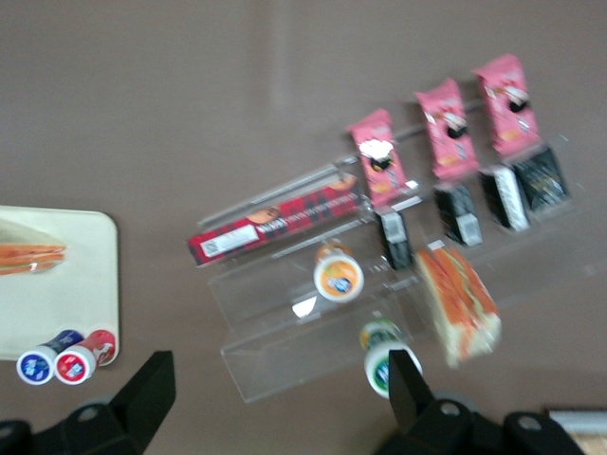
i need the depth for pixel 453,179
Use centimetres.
52.5 centimetres.
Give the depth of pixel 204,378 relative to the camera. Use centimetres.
63.4 centimetres.
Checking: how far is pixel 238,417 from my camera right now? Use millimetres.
643 millimetres.
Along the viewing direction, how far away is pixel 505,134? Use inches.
19.7 inches.
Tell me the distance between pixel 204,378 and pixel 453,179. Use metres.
0.525 metres.
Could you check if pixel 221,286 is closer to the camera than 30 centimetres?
No.
